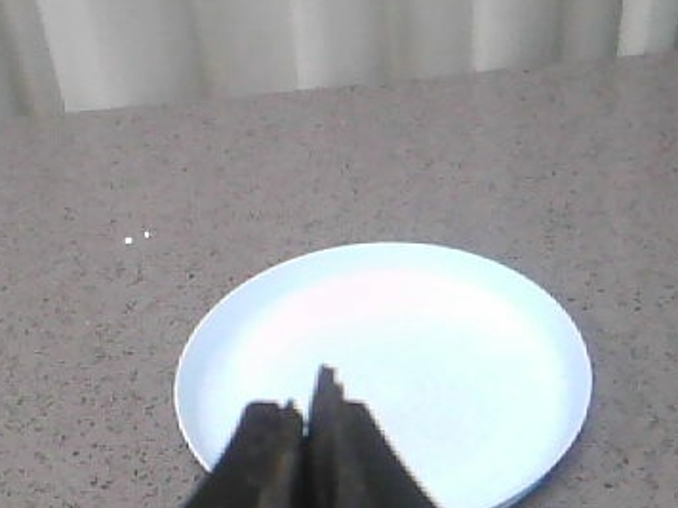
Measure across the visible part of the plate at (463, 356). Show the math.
Physical size: about 18.5 cm
Edges: (196, 328), (586, 416)
Size in the image = sqrt((586 - 196)^2 + (416 - 328)^2) = 400 px
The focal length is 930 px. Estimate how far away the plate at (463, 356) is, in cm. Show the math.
Depth = focal length * physical size / size in the image = 930 * 18.5 / 400 = 43.0 cm
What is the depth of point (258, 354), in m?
0.461
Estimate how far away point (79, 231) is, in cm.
57.4
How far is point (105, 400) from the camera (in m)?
0.450
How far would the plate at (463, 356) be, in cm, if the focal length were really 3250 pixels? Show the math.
Depth = focal length * physical size / size in the image = 3250 * 18.5 / 400 = 150.3 cm
